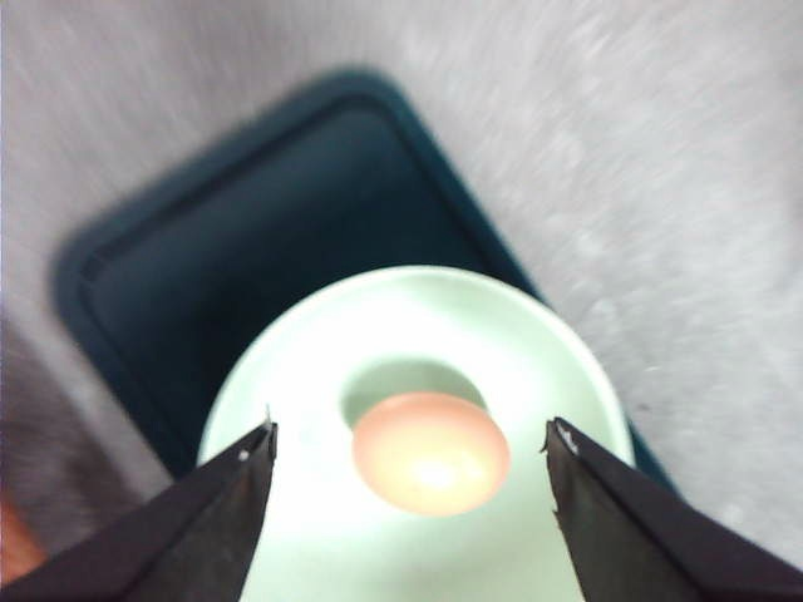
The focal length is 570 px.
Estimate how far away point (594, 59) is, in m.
0.259
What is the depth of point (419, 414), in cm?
22.2
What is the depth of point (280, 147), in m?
0.239
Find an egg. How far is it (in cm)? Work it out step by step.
Position in the image: (430, 452)
Edges: (353, 453), (508, 453)
Span in the image = 508 - 353 = 155 px
Physical span ≈ 6.1 cm
Depth = focal length × physical span / span in the image = 570 × 6.1 / 155 = 22.4 cm
